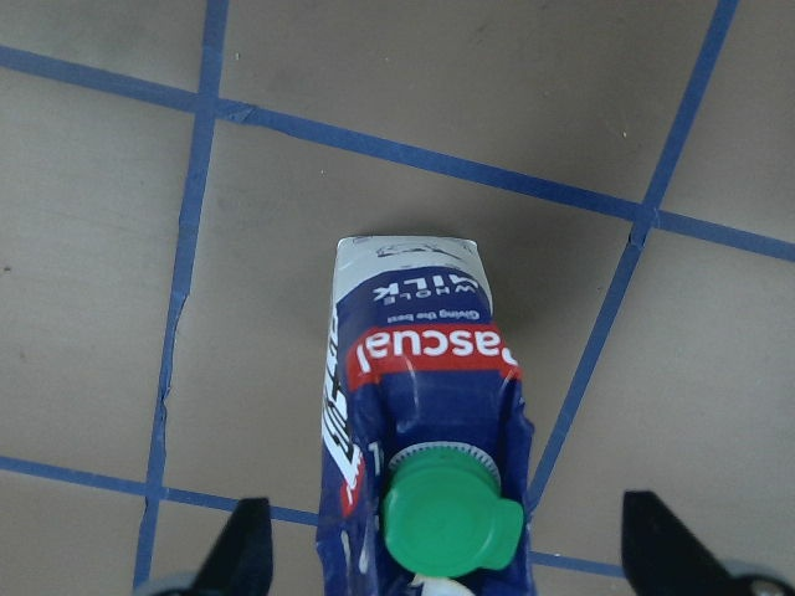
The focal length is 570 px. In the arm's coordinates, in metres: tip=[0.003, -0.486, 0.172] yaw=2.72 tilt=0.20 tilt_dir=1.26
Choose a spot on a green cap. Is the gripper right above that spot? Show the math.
Green cap: at (451, 527)
Spot straight below the gripper: (443, 509)
Gap right in the image: about 0.000 m
Gap up in the image: about 0.009 m, ignoring height (the point only appears below the landing spot because of the viewpoint)
Image right, in the arm's axes = (cos(yaw), sin(yaw)) = (cos(2.72), sin(2.72)) = (-0.912, 0.409)
Image up, in the arm's axes = (-sin(yaw), cos(yaw)) = (-0.409, -0.912)
Move = gap right * image right + gap up * image up = 0.000 * (-0.912, 0.409) + 0.009 * (-0.409, -0.912) = (-0.004, -0.008) m
Target = tip + move = (0.003, -0.486) + (-0.004, -0.008) = (-0.001, -0.494) m
Distance to move = sqrt((-0.004)^2 + (-0.008)^2) = 0.009 m
Lined up (within 0.02 m)? 0.009 < 0.02, so yes
